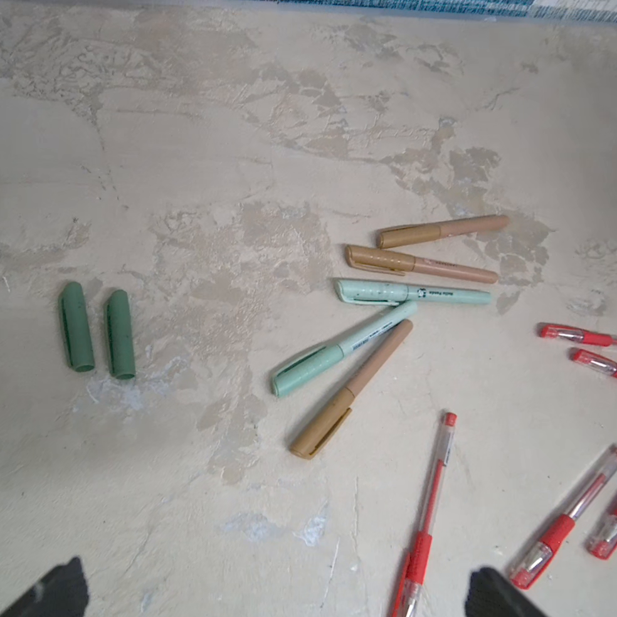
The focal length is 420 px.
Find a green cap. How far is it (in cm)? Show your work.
Pixel: (74, 320)
Edge pixels: (68, 282), (82, 372)
Span in the image = sqrt((82 - 68)**2 + (372 - 282)**2) = 91 px
Physical span ~ 5.9 cm
Distance = focal length * physical span / span in the image = 420 * 5.9 / 91 = 27.2 cm
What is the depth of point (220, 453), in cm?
28.0
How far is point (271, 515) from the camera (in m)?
0.274
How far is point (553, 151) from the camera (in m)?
0.446
